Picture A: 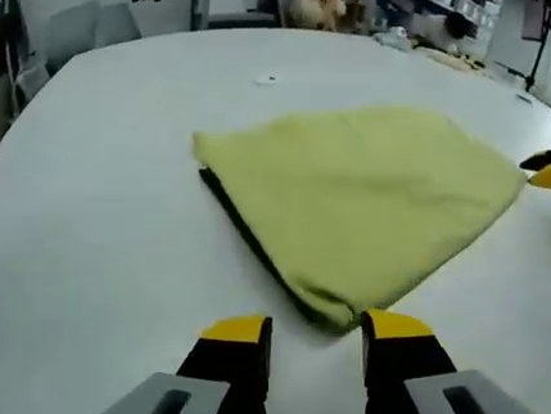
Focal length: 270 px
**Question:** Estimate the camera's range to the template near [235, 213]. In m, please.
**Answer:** 0.197

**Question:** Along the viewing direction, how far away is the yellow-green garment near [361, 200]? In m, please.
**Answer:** 0.209

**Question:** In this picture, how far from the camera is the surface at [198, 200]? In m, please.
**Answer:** 0.204

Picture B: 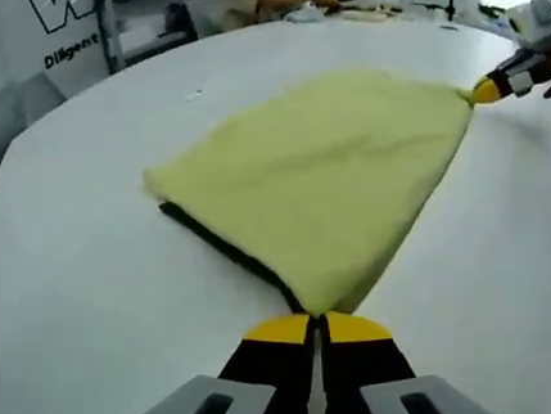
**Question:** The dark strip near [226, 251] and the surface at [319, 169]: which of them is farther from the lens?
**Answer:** surface at [319, 169]

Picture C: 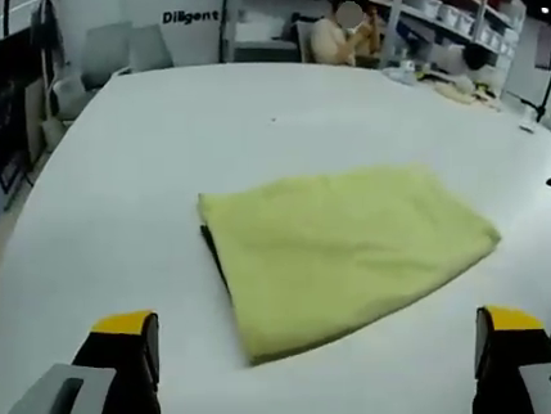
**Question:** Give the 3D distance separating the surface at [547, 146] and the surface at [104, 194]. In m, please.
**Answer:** 1.510

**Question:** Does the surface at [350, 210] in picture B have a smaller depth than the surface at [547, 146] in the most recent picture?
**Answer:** yes

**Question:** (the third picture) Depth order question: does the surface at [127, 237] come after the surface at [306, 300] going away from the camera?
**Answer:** yes

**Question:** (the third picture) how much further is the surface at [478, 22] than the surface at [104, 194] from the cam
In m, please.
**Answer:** 1.817

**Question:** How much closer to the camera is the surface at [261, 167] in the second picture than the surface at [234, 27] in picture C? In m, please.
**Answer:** 1.485

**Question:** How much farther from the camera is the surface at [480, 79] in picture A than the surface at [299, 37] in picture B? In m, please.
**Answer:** 0.161

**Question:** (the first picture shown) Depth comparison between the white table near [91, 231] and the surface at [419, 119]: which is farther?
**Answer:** surface at [419, 119]

